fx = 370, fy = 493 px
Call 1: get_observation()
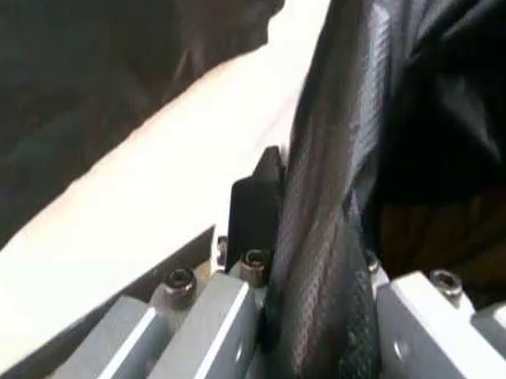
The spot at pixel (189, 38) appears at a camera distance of 11.6 inches.
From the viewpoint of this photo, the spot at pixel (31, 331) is 18.0 inches away.
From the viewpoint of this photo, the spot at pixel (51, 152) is 9.4 inches away.
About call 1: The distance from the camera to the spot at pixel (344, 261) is 3.4 inches.
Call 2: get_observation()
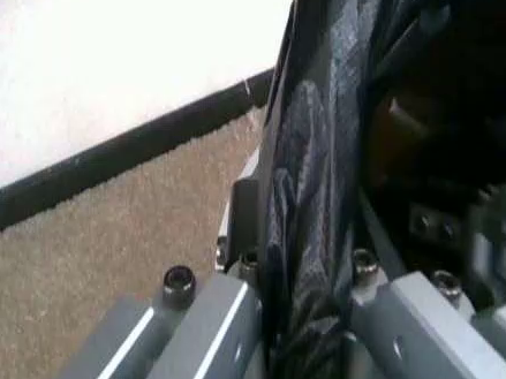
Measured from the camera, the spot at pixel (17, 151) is 15.9 inches away.
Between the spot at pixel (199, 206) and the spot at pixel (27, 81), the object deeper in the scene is the spot at pixel (199, 206).
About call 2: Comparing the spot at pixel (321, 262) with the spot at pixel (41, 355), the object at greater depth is the spot at pixel (41, 355).
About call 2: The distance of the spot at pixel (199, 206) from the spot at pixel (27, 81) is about 9.1 inches.
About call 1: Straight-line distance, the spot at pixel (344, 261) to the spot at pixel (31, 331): 19.1 inches.
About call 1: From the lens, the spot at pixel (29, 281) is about 16.2 inches away.
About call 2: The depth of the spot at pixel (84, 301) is 17.4 inches.
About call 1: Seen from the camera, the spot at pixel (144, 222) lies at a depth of 18.9 inches.
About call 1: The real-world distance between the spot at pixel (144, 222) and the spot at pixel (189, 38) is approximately 9.4 inches.
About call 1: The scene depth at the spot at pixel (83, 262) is 17.7 inches.
